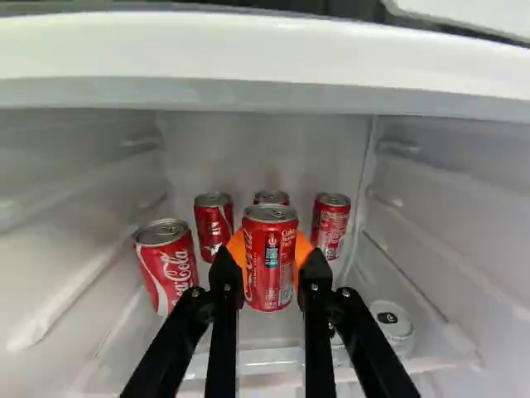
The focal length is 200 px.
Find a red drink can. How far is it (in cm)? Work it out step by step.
Position in the image: (332, 207)
Edge pixels: (312, 222), (345, 229)
Span in the image = √((345 - 312)² + (229 - 222)²) = 34 px
True span ≈ 5.2 cm
Depth = focal length · true span / span in the image = 200 · 5.2 / 34 = 30.6 cm
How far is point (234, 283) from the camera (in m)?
0.125
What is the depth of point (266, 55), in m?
0.060
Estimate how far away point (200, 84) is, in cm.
6.6
